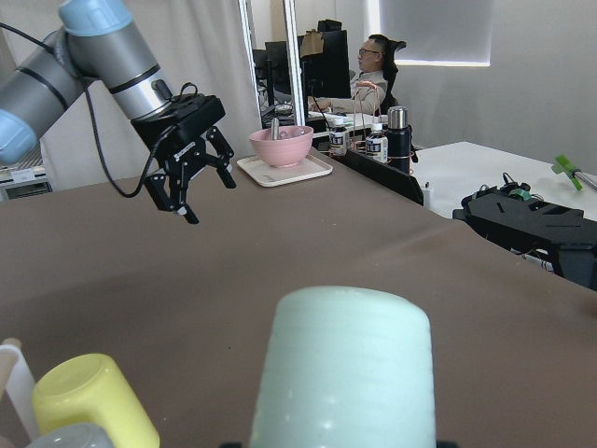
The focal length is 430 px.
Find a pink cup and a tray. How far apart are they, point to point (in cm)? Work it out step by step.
Pink cup: at (283, 153), depth ≈ 126.5 cm
Tray: at (268, 176), depth ≈ 122.7 cm
Gap in the image plane ≈ 8.3 cm
Depth gap = 126.5 − 122.7 = 3.8 cm
Straight-line distance = √(gap in the image plane² + depth gap²) = √(8.3² + 3.8²) = 9.1 cm
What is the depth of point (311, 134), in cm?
128.5
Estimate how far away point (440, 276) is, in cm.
67.0
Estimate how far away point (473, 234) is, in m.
0.782
